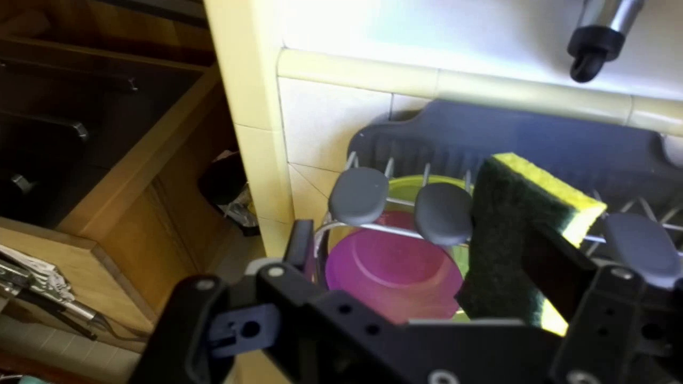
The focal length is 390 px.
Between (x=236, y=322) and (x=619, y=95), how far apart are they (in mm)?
338

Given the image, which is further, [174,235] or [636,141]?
[174,235]

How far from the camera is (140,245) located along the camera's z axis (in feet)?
3.41

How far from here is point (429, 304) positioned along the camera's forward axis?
39.2 centimetres

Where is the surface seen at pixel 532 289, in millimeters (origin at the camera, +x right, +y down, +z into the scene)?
(102, 52, 213)

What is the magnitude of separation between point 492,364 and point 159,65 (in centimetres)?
144.1

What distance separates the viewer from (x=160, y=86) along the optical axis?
1.20 m

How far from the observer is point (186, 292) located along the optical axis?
10.4 centimetres

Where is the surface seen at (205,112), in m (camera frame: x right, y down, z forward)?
(-0.413, -0.241, 1.161)

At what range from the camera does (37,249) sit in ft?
2.70

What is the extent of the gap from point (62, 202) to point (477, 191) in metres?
0.98

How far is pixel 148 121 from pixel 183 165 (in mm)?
151

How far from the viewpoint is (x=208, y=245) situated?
1.41 m

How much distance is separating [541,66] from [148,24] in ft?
5.04

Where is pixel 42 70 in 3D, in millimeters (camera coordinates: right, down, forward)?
(-964, -395, 1253)

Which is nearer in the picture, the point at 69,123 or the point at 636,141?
the point at 636,141

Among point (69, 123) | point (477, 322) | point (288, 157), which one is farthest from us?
point (69, 123)

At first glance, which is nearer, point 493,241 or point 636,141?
point 493,241

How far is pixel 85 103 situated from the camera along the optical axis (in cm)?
115.7

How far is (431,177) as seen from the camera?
12.32 inches

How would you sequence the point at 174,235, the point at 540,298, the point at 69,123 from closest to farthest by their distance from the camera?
the point at 540,298, the point at 69,123, the point at 174,235

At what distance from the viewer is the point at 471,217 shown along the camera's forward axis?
0.26m
